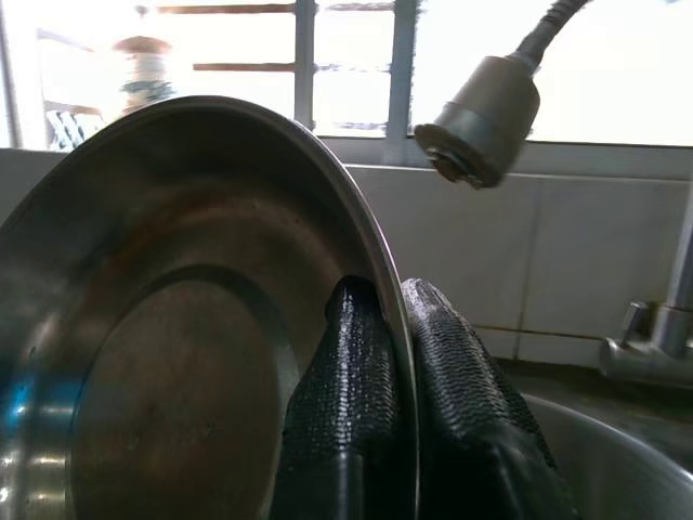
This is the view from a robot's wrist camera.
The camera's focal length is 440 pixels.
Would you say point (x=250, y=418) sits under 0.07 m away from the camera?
no
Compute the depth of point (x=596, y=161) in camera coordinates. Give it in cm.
43.8
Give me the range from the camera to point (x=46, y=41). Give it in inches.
25.1
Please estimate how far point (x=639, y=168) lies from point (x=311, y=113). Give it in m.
0.356
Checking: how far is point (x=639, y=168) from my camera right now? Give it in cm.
43.1
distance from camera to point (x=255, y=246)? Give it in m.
0.149
